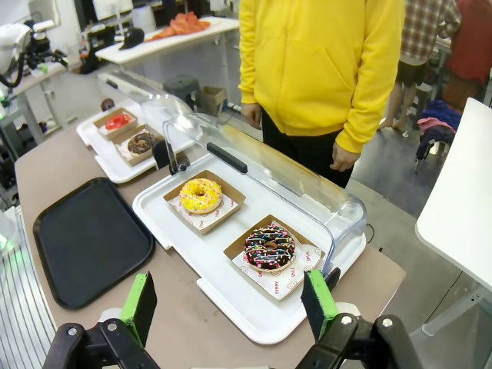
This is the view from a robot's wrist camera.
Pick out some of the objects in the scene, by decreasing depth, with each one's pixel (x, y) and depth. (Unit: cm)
brown cardboard box: [215, 98], 272.1 cm
orange cloth: [183, 24], 189.3 cm
black cap: [134, 37], 182.2 cm
brown cardboard box: [101, 122], 91.4 cm
red frosted donut: [117, 121], 88.5 cm
brown cardboard box: [120, 139], 84.6 cm
white tray: [118, 171], 73.2 cm
brown cardboard box: [228, 190], 62.7 cm
yellow frosted donut: [198, 195], 62.0 cm
black tray: [89, 240], 56.8 cm
brown cardboard box: [237, 246], 51.9 cm
clear plastic cover: [190, 135], 51.5 cm
chocolate donut with sprinkles: [270, 247], 49.2 cm
white tray: [265, 320], 42.9 cm

